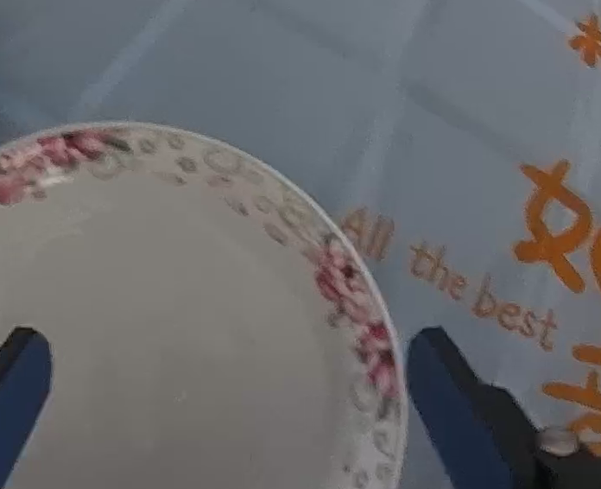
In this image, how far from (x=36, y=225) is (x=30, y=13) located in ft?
0.378

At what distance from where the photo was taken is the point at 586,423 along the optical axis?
7.71 inches

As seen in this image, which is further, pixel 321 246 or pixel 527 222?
pixel 527 222

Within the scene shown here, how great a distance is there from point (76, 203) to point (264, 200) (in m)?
0.067

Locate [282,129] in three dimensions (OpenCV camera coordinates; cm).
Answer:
(-0.7, -4.7, 21.1)

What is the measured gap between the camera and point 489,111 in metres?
0.231

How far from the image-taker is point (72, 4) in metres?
0.214

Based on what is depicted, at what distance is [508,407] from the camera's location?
0.086 m

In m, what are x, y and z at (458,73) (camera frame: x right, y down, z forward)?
(0.077, -0.079, 0.235)

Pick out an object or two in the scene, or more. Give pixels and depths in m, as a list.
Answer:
- pink-rimmed plate (139,381): 0.170 m

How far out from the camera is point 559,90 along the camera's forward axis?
0.802 feet

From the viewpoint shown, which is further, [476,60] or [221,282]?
[476,60]

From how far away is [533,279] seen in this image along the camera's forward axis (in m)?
0.211

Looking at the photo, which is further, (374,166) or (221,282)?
(374,166)

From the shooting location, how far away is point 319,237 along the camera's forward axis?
16.2cm

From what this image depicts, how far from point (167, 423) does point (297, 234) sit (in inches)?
3.03

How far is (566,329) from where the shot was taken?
0.677 ft

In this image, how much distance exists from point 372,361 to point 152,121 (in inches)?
4.96
